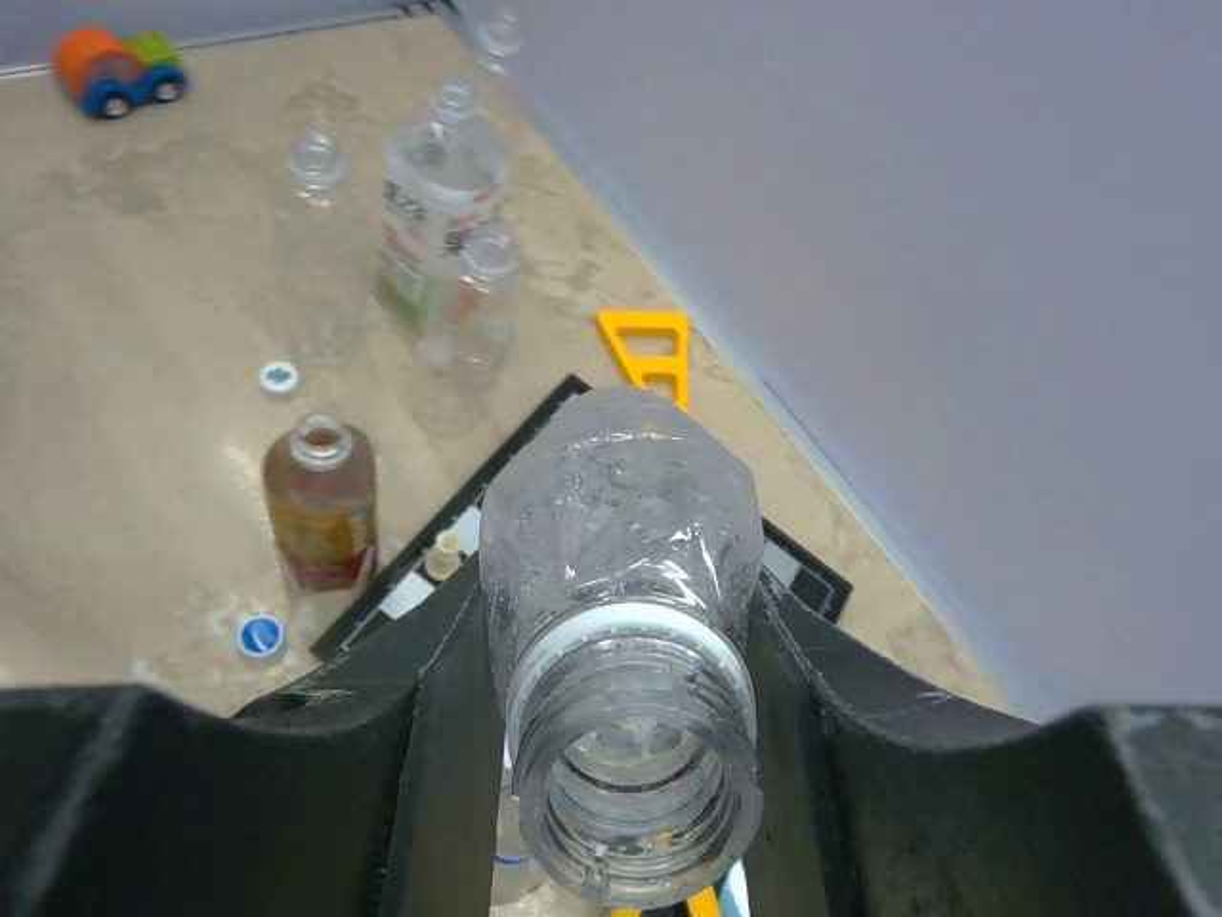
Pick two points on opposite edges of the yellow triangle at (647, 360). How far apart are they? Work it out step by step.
True size ≈ 7.3 cm
Endpoints: (615, 360), (688, 360)
Size in pixels = 688 - 615 = 73 px
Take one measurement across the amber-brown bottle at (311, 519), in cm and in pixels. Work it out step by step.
True size ≈ 5.9 cm
Endpoints: (272, 519), (375, 519)
Size in pixels = 375 - 272 = 103 px
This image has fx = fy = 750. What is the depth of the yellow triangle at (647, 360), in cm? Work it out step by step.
Distance from the camera = focal length * true size / size in pixels = 750 * 7.3 / 73 = 75.0 cm
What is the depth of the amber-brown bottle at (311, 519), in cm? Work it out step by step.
Distance from the camera = focal length * true size / size in pixels = 750 * 5.9 / 103 = 43.0 cm
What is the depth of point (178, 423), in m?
0.567
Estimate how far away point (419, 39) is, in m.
0.848
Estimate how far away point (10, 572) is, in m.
0.489
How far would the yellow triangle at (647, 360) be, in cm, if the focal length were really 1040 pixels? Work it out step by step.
Distance from the camera = focal length * true size / size in pixels = 1040 * 7.3 / 73 = 104.0 cm
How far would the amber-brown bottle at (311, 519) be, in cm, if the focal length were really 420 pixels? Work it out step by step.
Distance from the camera = focal length * true size / size in pixels = 420 * 5.9 / 103 = 24.1 cm
